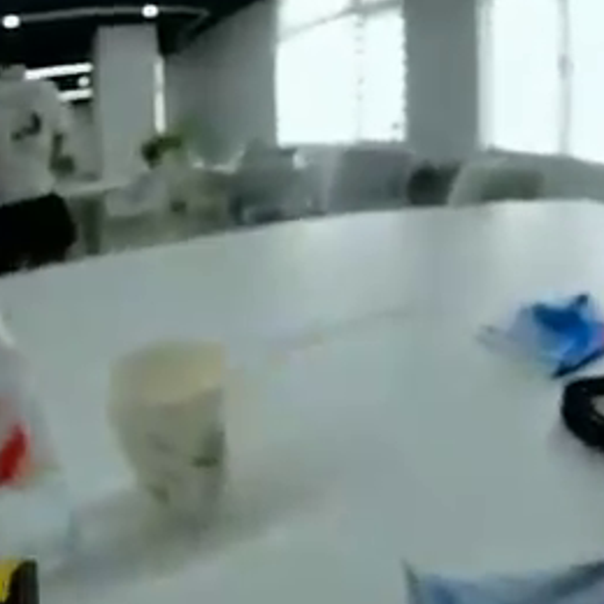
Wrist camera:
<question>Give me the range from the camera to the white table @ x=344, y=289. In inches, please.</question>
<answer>24.4 inches</answer>
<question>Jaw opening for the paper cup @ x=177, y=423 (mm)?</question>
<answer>54 millimetres</answer>
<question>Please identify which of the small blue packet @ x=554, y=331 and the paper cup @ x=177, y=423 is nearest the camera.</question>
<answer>the paper cup</answer>
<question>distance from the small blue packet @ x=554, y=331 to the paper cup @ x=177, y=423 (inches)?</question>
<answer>14.3 inches</answer>
